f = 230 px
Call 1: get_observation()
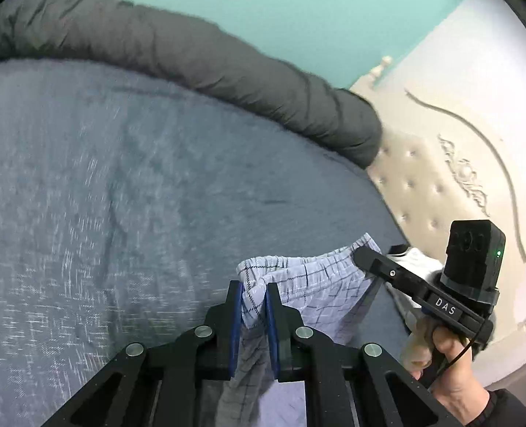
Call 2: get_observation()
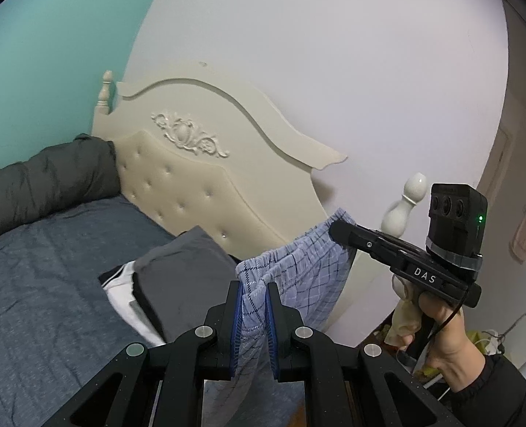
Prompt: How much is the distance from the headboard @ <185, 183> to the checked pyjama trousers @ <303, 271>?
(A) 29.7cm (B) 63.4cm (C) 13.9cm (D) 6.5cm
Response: (B)

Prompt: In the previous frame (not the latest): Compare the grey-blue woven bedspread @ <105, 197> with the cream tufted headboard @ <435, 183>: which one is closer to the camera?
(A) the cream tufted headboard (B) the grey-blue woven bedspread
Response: (B)

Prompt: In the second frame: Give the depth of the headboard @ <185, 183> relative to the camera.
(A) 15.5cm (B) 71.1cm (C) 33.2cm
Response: (B)

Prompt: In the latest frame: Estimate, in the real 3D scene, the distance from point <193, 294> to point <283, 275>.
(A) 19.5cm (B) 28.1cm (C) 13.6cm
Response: (B)

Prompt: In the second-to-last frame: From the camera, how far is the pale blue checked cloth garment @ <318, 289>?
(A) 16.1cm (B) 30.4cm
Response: (A)

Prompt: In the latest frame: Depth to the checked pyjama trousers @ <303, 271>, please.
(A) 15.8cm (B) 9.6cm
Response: (A)

